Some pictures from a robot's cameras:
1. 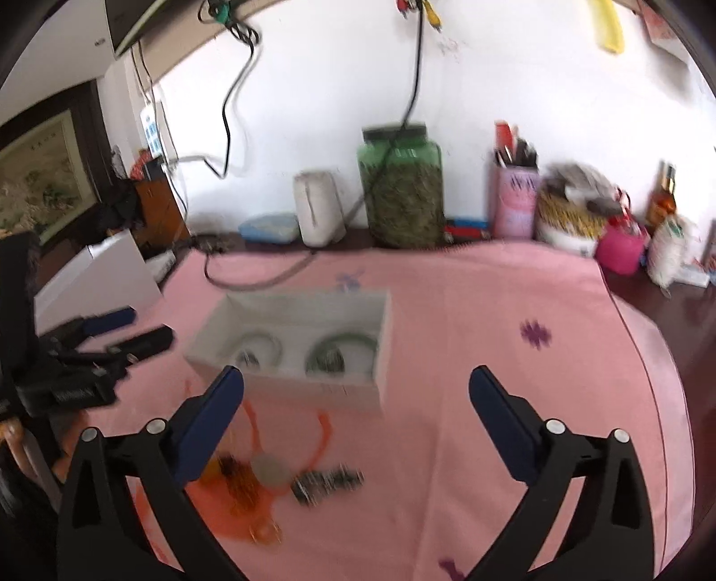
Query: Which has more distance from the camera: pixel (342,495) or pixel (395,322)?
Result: Pixel (395,322) is further.
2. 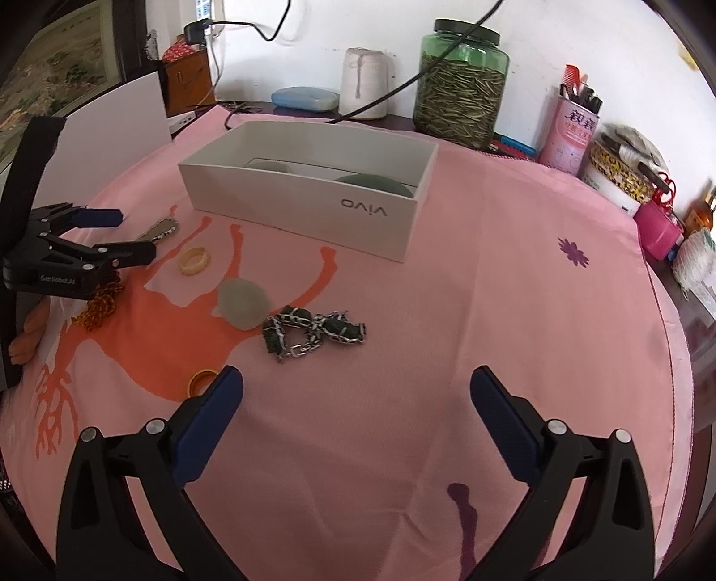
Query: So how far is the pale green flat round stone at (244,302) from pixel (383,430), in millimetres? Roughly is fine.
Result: That's roughly 98 mm.
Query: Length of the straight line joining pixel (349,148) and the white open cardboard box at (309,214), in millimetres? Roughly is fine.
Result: approx 93 mm
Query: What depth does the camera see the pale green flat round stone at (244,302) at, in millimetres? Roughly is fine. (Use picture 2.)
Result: It's about 145 mm away.
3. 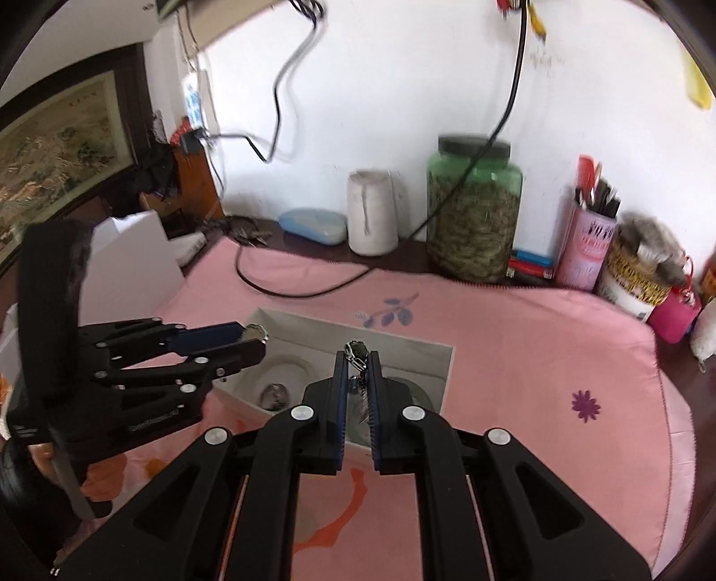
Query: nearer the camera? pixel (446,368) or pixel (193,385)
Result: Pixel (193,385) sits closer.
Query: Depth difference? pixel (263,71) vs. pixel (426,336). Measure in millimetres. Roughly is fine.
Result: Pixel (263,71) is farther by 80 mm.
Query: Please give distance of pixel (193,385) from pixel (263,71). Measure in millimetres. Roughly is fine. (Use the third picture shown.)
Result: The distance is about 500 mm.
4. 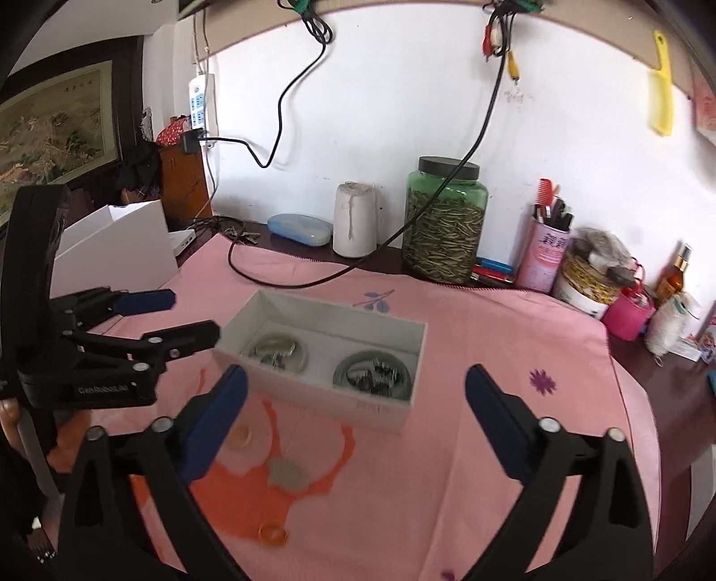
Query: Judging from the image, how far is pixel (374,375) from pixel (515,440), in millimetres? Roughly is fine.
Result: Somewhere around 188 mm.
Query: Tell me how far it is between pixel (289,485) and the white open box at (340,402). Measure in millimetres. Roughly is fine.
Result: Close to 80 mm.
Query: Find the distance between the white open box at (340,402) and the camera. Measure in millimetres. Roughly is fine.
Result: Maybe 201 mm.
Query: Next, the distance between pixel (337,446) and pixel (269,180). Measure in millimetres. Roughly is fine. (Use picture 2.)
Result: The distance is about 149 mm.
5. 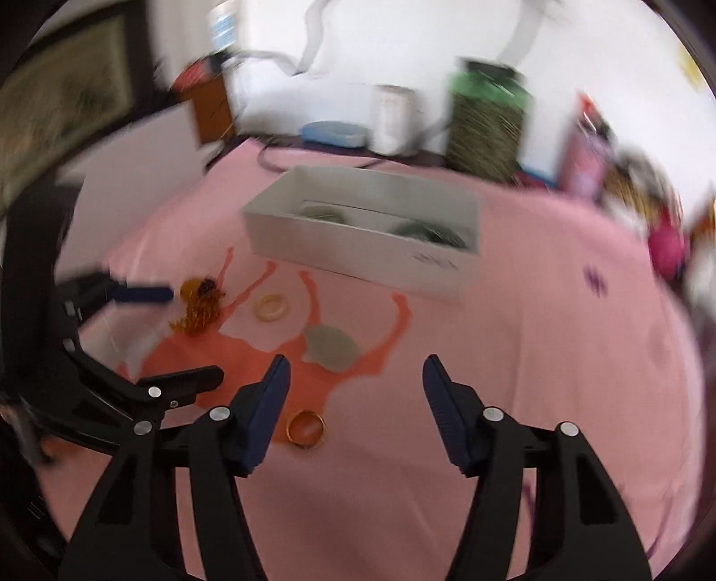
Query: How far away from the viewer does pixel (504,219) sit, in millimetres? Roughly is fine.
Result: Roughly 259 mm from the viewpoint.
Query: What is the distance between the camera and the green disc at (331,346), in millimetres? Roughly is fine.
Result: About 168 mm from the camera.
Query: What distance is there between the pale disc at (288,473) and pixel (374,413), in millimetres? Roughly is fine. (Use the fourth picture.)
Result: Roughly 84 mm.
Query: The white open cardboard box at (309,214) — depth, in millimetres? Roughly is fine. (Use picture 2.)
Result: Somewhere near 163 mm.
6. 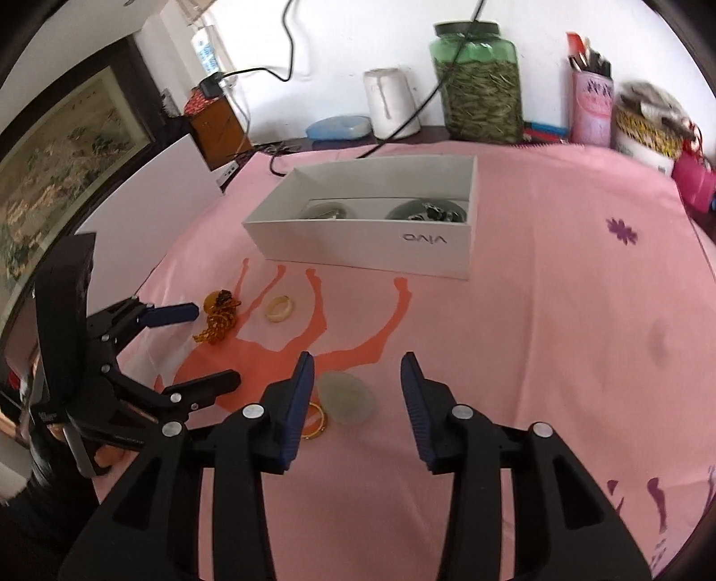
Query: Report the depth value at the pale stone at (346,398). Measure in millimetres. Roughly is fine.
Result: 145 mm, roughly.
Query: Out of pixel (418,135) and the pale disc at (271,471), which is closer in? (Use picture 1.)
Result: The pale disc at (271,471), by the look of it.
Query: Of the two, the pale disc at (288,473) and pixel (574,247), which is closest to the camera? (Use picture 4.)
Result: The nearer one is the pale disc at (288,473).
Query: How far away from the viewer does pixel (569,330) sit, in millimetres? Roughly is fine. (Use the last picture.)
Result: About 125 mm from the camera.
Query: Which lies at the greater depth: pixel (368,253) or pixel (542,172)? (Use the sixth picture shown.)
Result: Pixel (542,172) is further away.
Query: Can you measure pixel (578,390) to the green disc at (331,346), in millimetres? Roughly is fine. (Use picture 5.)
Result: They're about 171 mm apart.
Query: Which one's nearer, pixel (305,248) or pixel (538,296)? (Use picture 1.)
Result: That's pixel (538,296).
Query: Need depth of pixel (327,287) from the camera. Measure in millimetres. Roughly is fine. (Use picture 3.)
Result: Looks like 343 mm.
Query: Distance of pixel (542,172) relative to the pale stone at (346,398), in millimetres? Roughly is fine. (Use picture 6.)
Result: roughly 289 mm
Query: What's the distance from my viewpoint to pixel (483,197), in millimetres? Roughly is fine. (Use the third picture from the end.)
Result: Depth: 310 mm.
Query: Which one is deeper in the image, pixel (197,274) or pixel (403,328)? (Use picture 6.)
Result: Pixel (197,274) is deeper.
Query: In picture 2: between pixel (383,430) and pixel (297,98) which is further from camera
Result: Pixel (297,98) is further.
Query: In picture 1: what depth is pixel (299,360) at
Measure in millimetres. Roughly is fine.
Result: Pixel (299,360) sits about 254 mm away.
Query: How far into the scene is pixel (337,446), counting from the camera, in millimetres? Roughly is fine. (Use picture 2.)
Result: About 101 mm.
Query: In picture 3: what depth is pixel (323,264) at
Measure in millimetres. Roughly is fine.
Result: Roughly 381 mm from the viewpoint.
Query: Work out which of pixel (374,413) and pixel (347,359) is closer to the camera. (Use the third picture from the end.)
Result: Pixel (374,413) is closer.
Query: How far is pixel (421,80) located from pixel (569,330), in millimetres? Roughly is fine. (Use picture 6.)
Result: Close to 410 mm.
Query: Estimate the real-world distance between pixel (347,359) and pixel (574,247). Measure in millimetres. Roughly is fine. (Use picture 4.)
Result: 350 mm or so.
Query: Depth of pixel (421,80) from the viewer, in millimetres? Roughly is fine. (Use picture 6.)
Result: Its depth is about 328 mm.
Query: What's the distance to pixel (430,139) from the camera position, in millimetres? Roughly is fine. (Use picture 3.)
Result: It's 316 mm away.
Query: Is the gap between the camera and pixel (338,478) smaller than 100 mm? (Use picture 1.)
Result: No
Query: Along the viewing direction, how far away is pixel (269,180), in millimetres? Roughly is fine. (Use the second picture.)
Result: It's roughly 153 mm from the lens.
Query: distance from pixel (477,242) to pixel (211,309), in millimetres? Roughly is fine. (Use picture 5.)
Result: I'd say 192 mm.
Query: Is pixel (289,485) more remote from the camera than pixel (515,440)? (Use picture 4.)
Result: Yes
